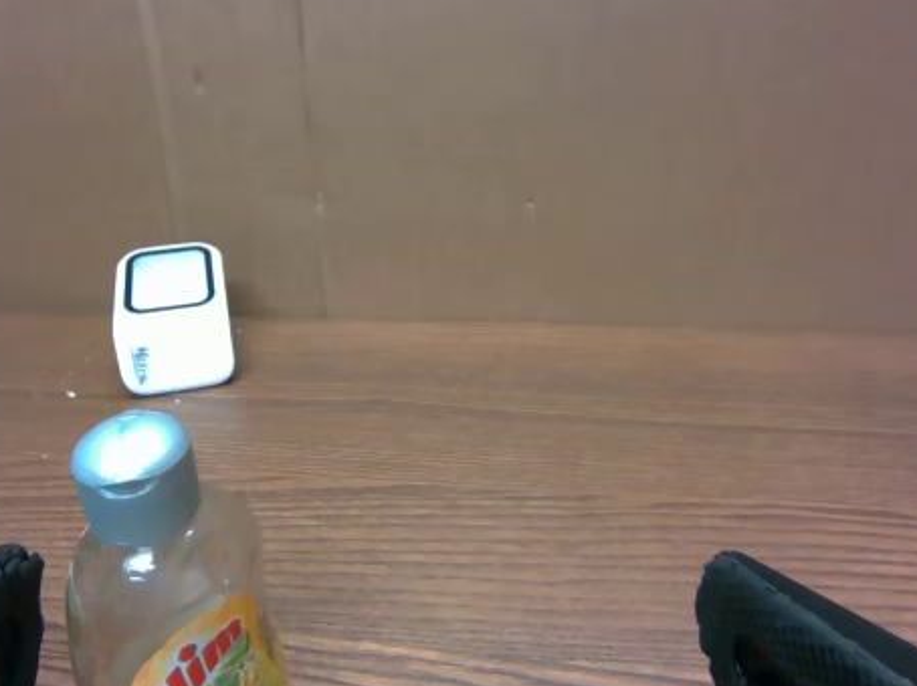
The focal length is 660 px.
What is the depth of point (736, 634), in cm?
8.5
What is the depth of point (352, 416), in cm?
48.8
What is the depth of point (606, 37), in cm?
50.6
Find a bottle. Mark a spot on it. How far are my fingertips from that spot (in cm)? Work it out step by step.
Where the fingertips would meet: pixel (384, 582), depth ≈ 9.5 cm
Bottle: pixel (174, 644), depth ≈ 18.2 cm
Forward = object depth - fingertip depth = 18.2 - 9.5 = 8.7 cm
Right of the fingertips ≈ -5.9 cm
Down from the fingertips ≈ 5.0 cm
Straight-line distance = sqrt(forward^2 + right^2 + down^2) = sqrt(8.7^2 + (-5.9)^2 + 5.0^2) = 11.6 cm
